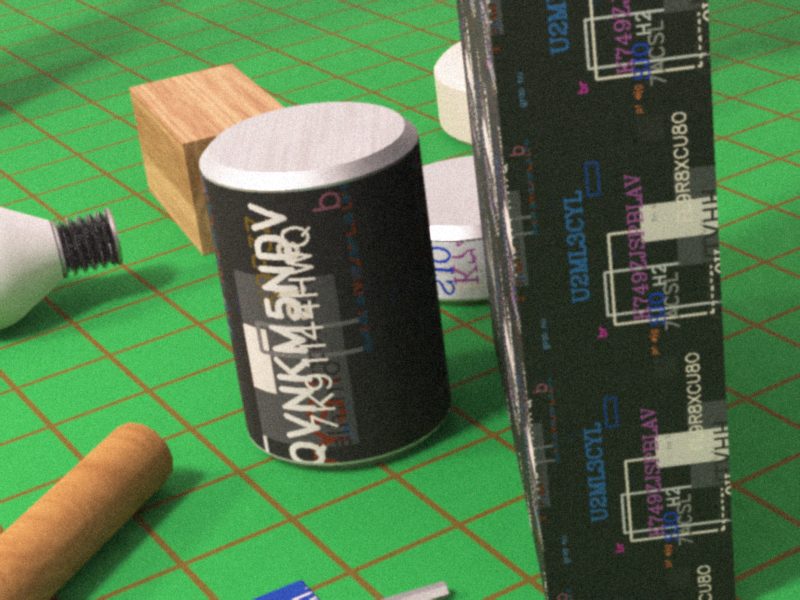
**Question:** What depth does the camera see the can @ 328,282 at, in centimeters?
**Answer:** 56.3 cm

**Question:** From this vantage point, how far off is the point at 419,442, in centimeters?
**Answer:** 60.2 cm

**Question:** I want to know how far the point at 140,168 is from the camera. (Unit: centimeters)
**Answer:** 89.6 cm

**Question:** How much is the distance from the can @ 328,282 to the point at 398,403, in centimeters?
**Answer:** 5.3 cm

**Question:** Looking at this photo, would you say the point at 738,196 is nearer to the camera than the point at 517,315?
**Answer:** No

**Question:** What's the camera depth reading for the point at 398,403, in centimeters?
**Answer:** 58.9 cm

**Question:** The point at 416,175: less than 30 cm from camera?
**Answer:** No

